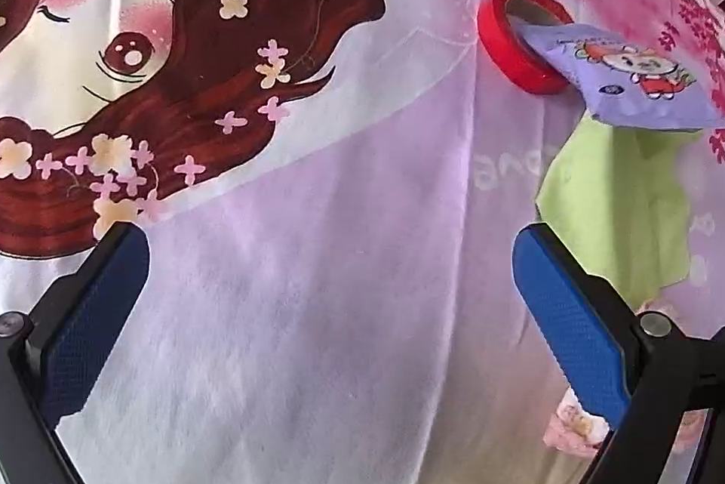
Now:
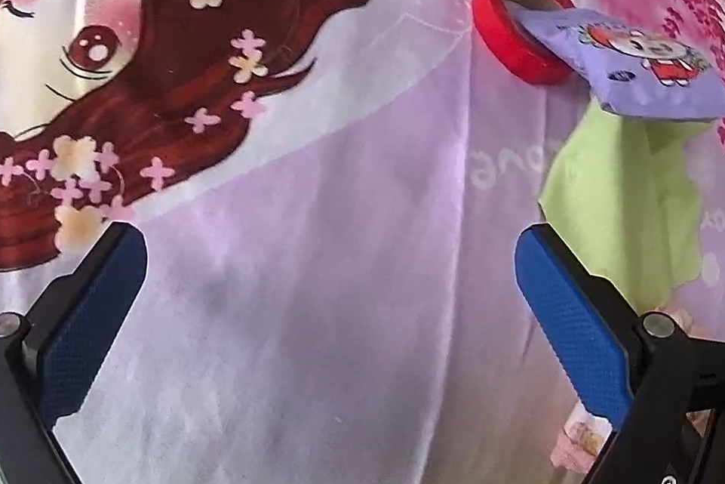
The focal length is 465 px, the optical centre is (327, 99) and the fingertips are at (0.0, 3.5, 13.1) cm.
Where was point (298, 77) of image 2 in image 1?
[318, 84]
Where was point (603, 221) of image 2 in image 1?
[595, 223]
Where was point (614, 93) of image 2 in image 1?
[603, 105]
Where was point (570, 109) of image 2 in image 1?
[567, 117]
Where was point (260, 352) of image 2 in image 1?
[281, 333]
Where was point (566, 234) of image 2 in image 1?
[562, 234]
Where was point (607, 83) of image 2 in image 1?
[598, 96]
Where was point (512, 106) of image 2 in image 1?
[513, 114]
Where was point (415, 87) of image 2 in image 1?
[424, 96]
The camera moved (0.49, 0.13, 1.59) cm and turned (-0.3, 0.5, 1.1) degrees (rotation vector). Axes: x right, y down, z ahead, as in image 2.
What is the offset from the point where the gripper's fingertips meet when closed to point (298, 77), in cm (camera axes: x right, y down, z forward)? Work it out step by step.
Match in image 1: (318, 84)
Lens distortion: small
With the camera's turn undone = (318, 84) rotated by (0.3, -0.5, -1.1) degrees = (314, 82)
Shift in x = 314 - 298 = 16 px
Pixels from centre = 314 - 327 = -13 px
Depth = (focal length * move right - pixels from centre * move ahead) / shift = (465 * 0.49 - (-13) * 1.59) / 16 = (227.85 - (-20.67)) / 16 = 248.52 / 16 = 15.5 cm
Right of the camera = (x - centre x) * depth / focal length = (298 - 327) * 15.5 / 465 = -1.0 cm
Down from the camera = (y - centre y) * depth / focal length = (77 - 99) * 15.5 / 465 = -0.7 cm
Offset = (right, down, depth) - fingertips = (-1.0, -0.7, 15.5) - (0.0, 3.5, 13.1) = (-1.0, -4.2, 2.4) cm
Would closing now pinch that exact spot? no
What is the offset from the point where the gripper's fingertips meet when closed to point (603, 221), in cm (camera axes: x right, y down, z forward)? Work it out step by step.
Match in image 1: (595, 223)
Lens distortion: too large to triangulate
Depth by eye ~ 14.5 cm
Right of the camera ~ 10.2 cm
Down from the camera ~ 4.5 cm
Offset = (right, down, depth) - fingertips = (10.2, 4.5, 14.5) - (0.0, 3.5, 13.1) = (10.2, 1.0, 1.4) cm
Would closing now pinch that exact spot? no
